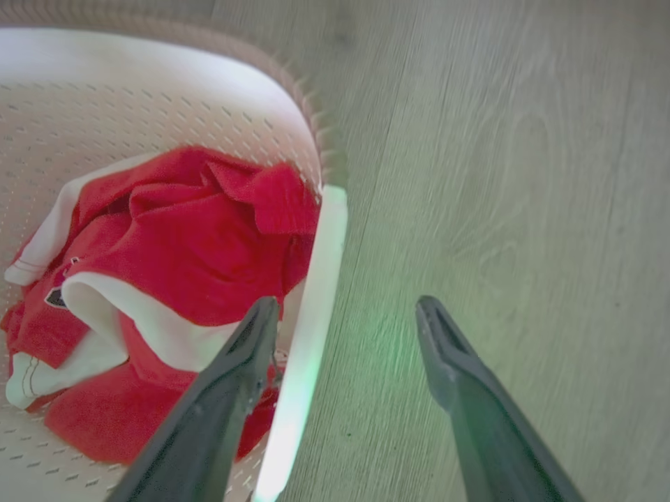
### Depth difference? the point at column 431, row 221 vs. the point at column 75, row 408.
7.0 cm

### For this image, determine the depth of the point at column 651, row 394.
25.0 cm

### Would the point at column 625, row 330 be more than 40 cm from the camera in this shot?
no

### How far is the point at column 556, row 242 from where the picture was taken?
26.9 cm

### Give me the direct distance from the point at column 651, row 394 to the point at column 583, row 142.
20.4 cm

